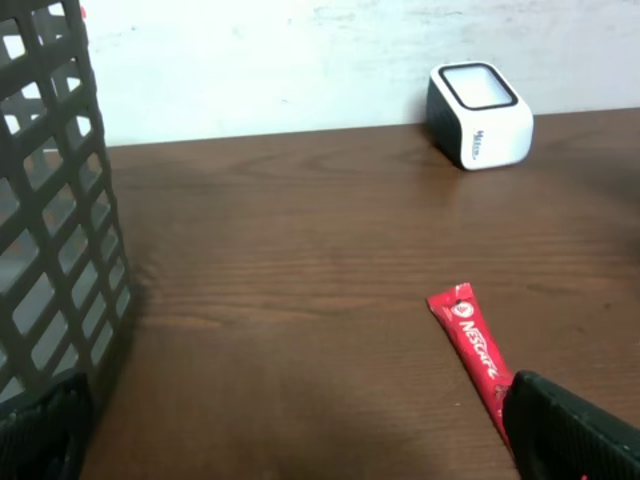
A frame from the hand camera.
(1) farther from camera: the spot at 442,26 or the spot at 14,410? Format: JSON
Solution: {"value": "spot at 442,26"}
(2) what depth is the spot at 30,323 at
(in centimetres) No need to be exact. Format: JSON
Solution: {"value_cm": 18}
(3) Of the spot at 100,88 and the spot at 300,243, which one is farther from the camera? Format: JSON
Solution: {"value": "spot at 100,88"}
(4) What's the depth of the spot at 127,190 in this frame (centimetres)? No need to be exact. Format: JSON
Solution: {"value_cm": 48}
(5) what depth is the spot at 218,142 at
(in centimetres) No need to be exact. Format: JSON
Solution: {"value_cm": 57}
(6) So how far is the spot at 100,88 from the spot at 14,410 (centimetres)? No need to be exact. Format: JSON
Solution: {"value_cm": 55}
